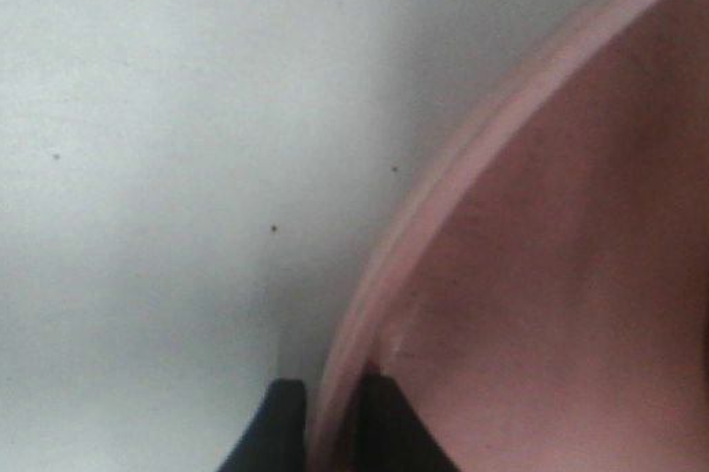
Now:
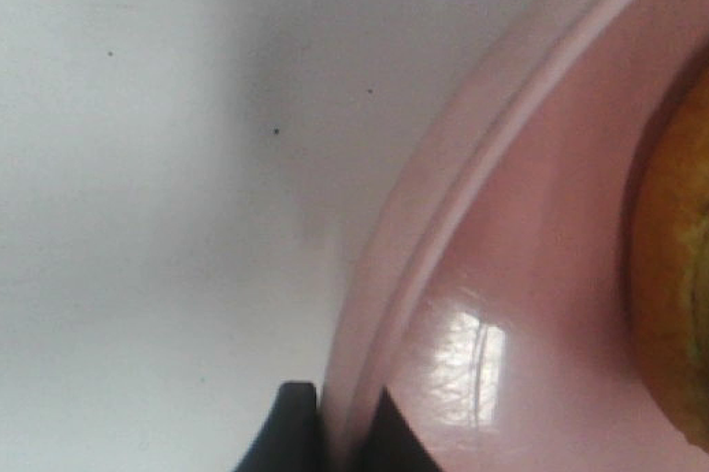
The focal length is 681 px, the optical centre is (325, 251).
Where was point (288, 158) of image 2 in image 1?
[309, 256]
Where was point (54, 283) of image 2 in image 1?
[30, 422]
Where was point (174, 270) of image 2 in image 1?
[174, 400]
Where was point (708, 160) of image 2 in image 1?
out of view
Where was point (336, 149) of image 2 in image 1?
[376, 240]
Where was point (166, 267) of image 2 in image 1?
[164, 397]
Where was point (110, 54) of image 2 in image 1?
[59, 150]
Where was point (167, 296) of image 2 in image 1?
[169, 430]
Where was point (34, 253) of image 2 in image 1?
[2, 389]
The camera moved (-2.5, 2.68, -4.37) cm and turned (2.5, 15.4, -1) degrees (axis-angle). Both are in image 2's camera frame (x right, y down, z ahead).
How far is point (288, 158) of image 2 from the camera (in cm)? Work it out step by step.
In image 1: (309, 256)
Lens distortion: small
Without the rotation = (309, 256) rotated by (-2.5, -15.4, 1) degrees = (120, 285)
Disparity in x = 120 - 288 = -168 px
Pixels from centre = 120 - 325 = -205 px
Depth = (focal length * move right - pixels from centre * move ahead) / disparity = (681 * (-2.5) - (-205) * (-4.37)) / (-168) = (-1702.5 - 895.85) / (-168) = -2598.35 / (-168) = 15.5 cm
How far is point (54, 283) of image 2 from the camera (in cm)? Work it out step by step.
In image 1: (30, 422)
Lens distortion: small
Without the rotation = (30, 422) rotated by (-2.5, -15.4, 1) degrees = (-233, 480)
Disparity in x = -233 - 54 = -287 px
Pixels from centre = -233 - 325 = -558 px
Depth = (focal length * move right - pixels from centre * move ahead) / disparity = (681 * (-2.5) - (-558) * (-4.37)) / (-287) = (-1702.5 - 2438.46) / (-287) = -4140.96 / (-287) = 14.4 cm
